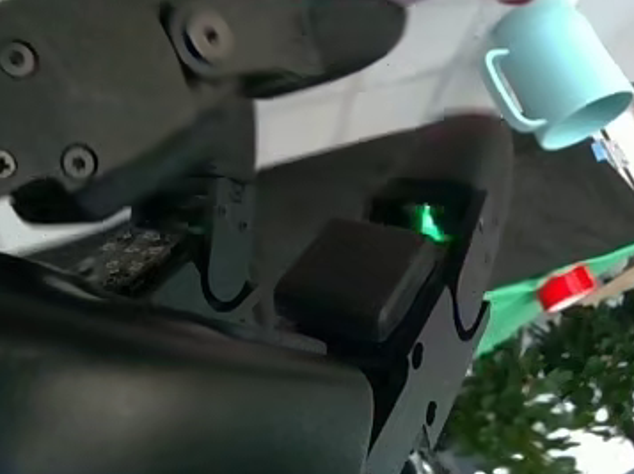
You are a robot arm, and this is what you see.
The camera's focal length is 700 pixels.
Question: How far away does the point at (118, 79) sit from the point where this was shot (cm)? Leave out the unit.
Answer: 8.2

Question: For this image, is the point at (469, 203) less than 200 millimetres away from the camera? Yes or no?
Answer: Yes

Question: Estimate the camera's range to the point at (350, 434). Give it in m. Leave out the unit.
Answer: 0.086

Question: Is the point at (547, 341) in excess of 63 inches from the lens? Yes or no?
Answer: Yes

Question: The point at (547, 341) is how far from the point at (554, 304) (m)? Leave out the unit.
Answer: 2.917

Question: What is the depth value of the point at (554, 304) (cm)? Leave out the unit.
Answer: 107.9

